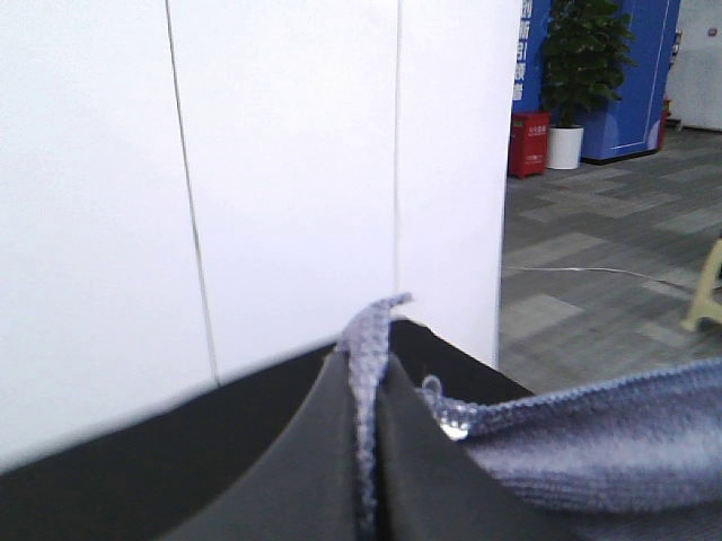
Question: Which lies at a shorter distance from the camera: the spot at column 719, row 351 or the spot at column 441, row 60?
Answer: spot at column 441, row 60

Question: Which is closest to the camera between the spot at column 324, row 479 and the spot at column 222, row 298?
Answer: spot at column 324, row 479

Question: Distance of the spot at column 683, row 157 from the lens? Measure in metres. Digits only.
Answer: 5.778

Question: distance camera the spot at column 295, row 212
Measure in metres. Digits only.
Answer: 0.890

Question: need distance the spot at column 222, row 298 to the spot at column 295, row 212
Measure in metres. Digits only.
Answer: 0.175

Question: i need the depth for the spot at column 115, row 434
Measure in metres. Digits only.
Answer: 0.854

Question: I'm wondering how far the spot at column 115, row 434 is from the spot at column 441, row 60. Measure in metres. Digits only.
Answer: 0.830

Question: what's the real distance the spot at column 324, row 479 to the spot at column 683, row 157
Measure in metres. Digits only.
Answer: 6.676

